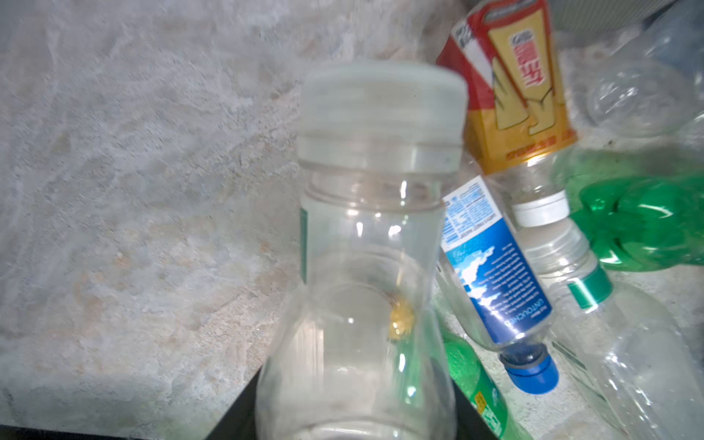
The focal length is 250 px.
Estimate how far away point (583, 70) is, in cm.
19.8
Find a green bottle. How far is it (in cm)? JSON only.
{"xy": [639, 219], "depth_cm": 15.4}
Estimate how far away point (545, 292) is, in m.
0.151
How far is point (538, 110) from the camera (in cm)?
14.3
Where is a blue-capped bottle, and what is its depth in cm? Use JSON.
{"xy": [487, 283], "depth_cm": 14.8}
